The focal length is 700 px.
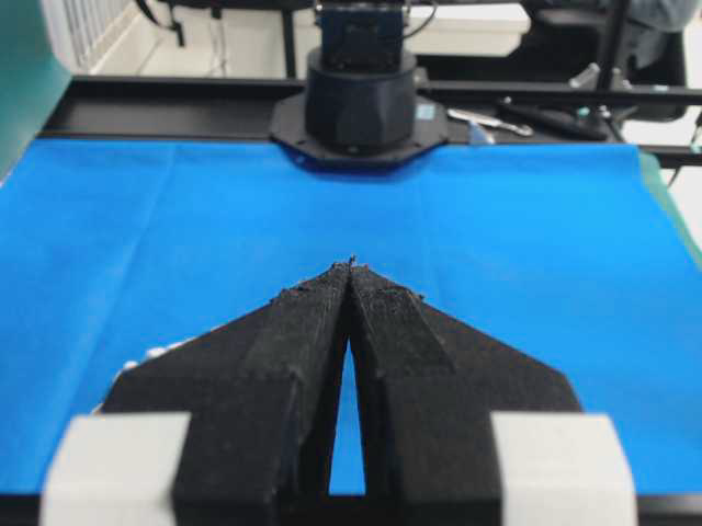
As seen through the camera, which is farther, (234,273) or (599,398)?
(234,273)

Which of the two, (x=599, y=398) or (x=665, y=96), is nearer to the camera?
(x=599, y=398)

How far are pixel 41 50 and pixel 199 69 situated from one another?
148.4 cm

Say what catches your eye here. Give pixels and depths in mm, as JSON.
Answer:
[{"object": "blue cloth", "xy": [548, 242], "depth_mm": 662}]

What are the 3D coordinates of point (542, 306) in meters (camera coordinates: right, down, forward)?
(0.038, 0.009, 0.129)

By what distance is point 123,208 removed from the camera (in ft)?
2.307

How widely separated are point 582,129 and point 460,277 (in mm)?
370

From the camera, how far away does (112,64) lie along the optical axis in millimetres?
2475

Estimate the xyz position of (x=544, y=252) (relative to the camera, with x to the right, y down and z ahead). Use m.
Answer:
(0.192, -0.005, 0.649)

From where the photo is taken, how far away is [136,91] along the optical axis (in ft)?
3.132

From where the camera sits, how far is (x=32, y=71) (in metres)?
0.835

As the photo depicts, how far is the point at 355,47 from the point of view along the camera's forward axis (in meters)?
0.760

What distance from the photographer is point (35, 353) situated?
0.336 feet

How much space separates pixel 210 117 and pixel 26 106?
0.710ft

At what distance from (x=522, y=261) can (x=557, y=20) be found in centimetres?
111.7

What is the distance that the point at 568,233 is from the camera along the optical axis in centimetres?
67.5

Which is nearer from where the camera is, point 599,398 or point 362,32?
point 599,398

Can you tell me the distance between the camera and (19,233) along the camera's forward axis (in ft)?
2.179
